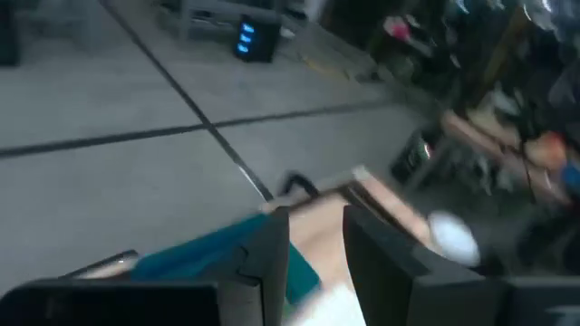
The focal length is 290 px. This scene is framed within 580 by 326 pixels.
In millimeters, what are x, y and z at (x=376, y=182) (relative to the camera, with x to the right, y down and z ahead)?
(263, 52, 913)

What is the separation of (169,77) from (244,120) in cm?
89.9

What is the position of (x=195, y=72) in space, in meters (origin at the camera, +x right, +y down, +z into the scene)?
(-1.017, -0.978, 3.075)

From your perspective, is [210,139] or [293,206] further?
[210,139]

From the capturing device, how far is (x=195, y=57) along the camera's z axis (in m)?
3.378

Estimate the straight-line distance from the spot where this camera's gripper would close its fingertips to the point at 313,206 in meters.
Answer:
0.638

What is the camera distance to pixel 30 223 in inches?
53.42

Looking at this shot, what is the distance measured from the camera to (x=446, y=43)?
14.047ft

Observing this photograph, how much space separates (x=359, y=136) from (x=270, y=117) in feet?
3.246

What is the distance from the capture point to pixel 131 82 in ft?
8.332

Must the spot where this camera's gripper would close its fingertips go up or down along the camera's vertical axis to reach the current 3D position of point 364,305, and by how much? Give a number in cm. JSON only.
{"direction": "down", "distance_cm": 2.1}

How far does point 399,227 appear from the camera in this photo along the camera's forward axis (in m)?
0.769

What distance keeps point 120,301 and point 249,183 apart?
204.4 cm

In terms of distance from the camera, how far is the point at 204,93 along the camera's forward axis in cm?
280.1

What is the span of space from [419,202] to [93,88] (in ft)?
9.065

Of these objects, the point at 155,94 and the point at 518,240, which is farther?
the point at 155,94

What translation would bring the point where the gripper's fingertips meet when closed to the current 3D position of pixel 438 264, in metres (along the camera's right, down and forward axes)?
(0.022, 0.003, -0.046)

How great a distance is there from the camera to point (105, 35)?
303.3 centimetres

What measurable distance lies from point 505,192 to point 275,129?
2.132 m

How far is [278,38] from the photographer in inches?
149.49

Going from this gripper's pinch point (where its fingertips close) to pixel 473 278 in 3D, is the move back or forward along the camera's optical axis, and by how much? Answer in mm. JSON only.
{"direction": "back", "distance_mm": 53}

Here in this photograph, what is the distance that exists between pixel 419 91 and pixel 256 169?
3.648 m

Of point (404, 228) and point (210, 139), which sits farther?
point (210, 139)

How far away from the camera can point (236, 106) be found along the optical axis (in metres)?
2.811

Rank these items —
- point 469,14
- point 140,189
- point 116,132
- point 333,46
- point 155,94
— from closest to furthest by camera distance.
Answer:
1. point 140,189
2. point 116,132
3. point 155,94
4. point 469,14
5. point 333,46

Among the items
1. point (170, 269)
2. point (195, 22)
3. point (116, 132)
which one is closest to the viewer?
point (170, 269)

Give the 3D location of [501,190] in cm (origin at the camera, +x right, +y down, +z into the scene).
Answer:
(188.1, 22.3, 260.5)
